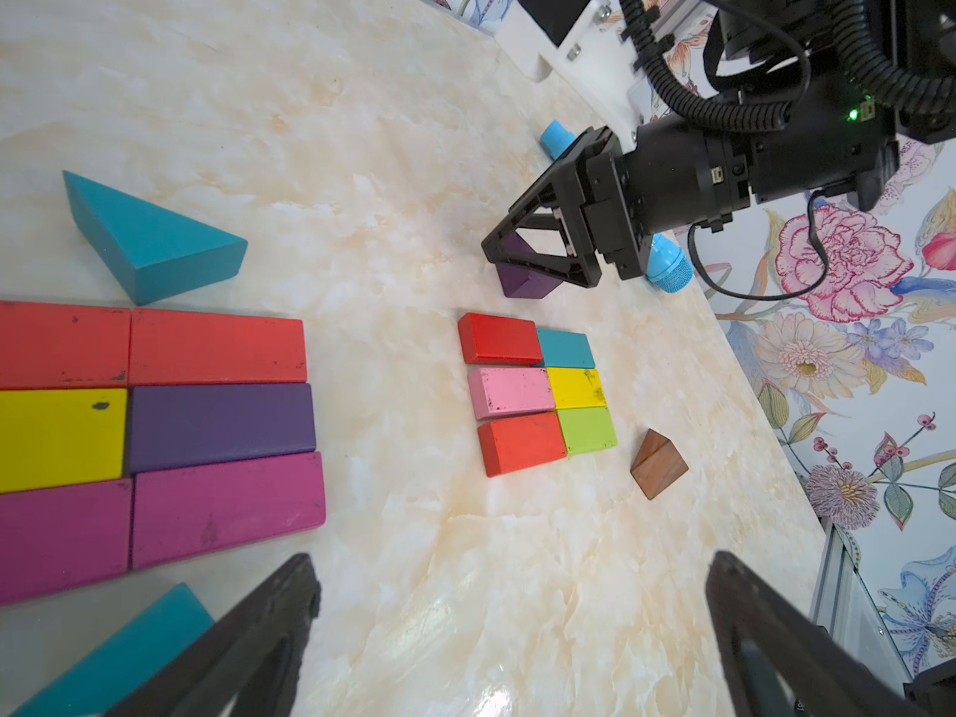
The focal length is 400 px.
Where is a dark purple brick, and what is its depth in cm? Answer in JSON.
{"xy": [192, 424], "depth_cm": 15.2}
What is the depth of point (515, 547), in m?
0.24
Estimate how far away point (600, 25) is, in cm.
18.5
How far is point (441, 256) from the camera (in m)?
0.29
